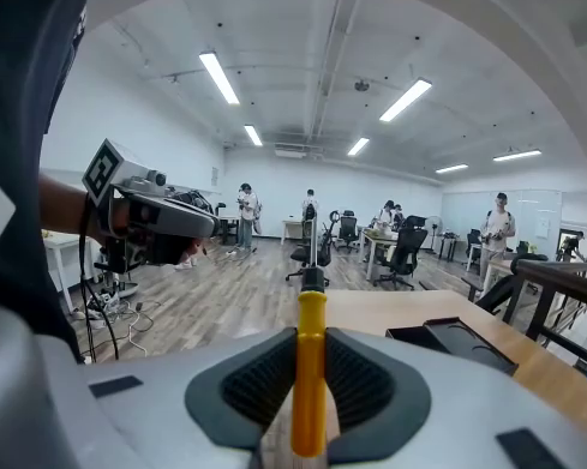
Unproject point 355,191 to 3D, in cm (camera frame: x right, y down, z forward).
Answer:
(196.8, -138.5, 546.2)

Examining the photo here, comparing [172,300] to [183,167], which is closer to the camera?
[172,300]

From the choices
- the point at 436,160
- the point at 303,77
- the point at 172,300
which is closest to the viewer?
the point at 172,300

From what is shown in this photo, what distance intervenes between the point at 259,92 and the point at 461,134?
5.163 metres

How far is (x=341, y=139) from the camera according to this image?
513.3cm

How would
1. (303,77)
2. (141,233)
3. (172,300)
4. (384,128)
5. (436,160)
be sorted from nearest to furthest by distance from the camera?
(141,233)
(172,300)
(303,77)
(384,128)
(436,160)

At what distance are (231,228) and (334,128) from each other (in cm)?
415.0

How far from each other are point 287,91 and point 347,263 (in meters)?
3.854

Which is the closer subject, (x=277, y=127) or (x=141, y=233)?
(x=141, y=233)

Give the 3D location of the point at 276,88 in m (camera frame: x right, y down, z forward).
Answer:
(-0.367, -2.815, 2.956)

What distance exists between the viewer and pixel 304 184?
5492 millimetres

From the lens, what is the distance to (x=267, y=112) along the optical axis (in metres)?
3.821

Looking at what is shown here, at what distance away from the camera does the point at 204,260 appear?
3.330 meters

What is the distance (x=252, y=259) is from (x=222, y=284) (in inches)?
49.51

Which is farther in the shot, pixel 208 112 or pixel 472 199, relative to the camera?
pixel 472 199

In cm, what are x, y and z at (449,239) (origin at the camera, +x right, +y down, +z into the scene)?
(497.2, 13.1, 462.0)

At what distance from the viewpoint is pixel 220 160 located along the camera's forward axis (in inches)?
206.79

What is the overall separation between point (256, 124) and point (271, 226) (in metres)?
2.954

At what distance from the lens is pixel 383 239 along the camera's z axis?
111.26 inches

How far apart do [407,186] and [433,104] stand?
3.103 meters

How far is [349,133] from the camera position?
4.713 meters

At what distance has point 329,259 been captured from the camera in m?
2.673

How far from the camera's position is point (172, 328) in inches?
55.36
